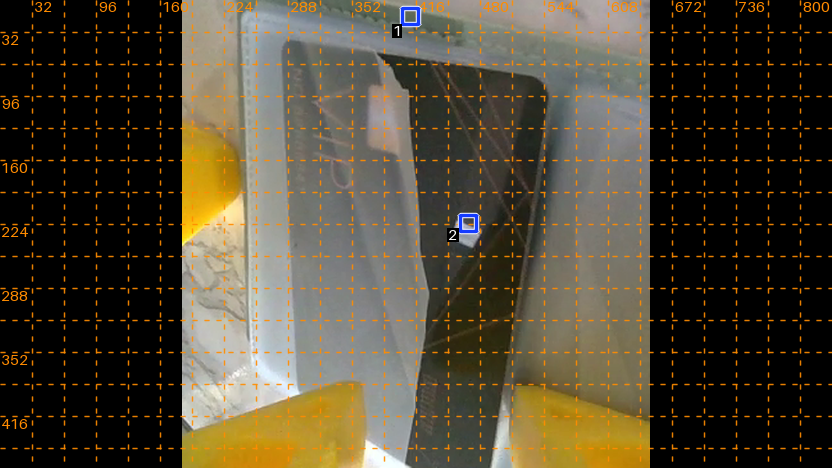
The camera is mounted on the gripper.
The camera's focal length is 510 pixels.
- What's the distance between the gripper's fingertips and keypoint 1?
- 7 cm.
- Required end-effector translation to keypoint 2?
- 1 cm right, 3 cm up and 1 cm forward.
